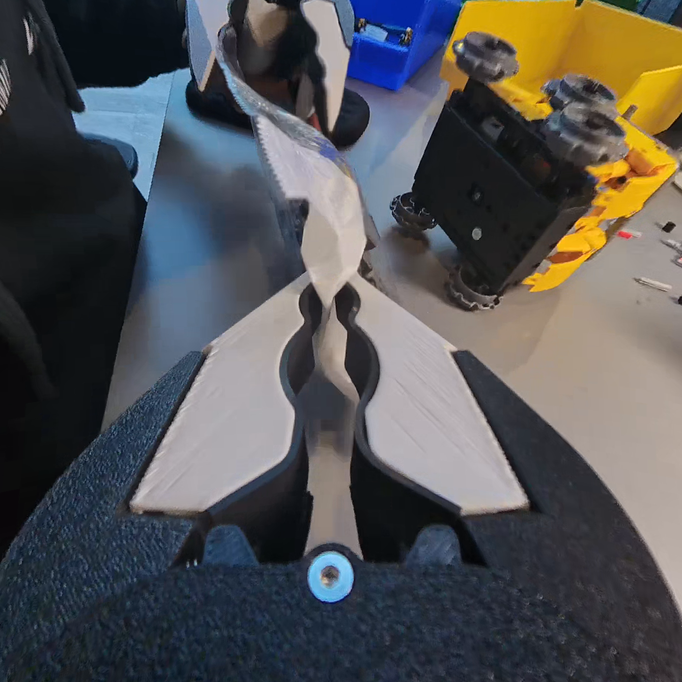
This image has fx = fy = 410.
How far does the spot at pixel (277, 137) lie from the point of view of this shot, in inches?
4.5 in.
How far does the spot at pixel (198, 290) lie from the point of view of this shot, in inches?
9.9 in.
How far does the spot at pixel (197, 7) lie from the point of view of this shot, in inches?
7.9 in.
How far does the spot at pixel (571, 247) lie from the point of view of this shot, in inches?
10.1 in.
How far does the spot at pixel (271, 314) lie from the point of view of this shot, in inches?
4.2 in.
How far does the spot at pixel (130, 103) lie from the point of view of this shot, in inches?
67.9 in.
